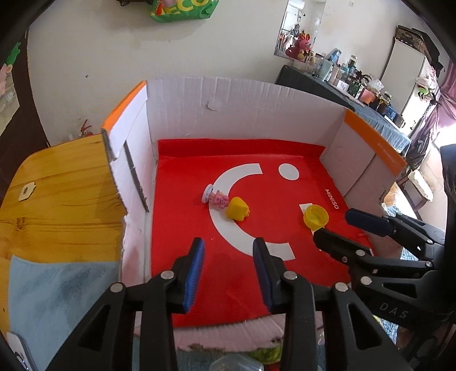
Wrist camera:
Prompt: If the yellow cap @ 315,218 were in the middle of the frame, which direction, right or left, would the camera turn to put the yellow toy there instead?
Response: Left.

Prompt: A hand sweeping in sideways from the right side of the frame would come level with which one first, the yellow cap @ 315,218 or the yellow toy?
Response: The yellow cap.

